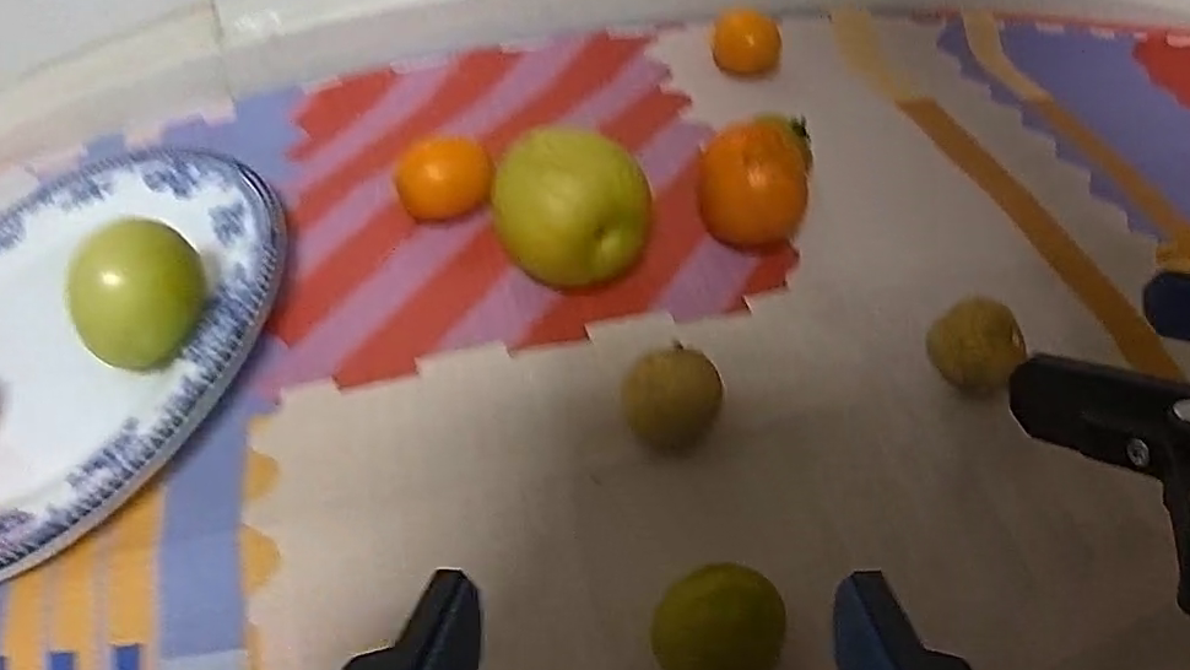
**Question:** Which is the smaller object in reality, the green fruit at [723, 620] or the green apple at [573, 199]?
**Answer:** green fruit

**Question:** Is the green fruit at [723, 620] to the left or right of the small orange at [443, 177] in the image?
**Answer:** right

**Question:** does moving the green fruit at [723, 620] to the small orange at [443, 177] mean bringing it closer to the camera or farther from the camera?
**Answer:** farther

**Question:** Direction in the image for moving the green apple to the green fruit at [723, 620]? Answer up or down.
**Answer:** down

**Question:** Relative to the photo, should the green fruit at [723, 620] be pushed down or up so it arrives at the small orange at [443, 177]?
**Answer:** up

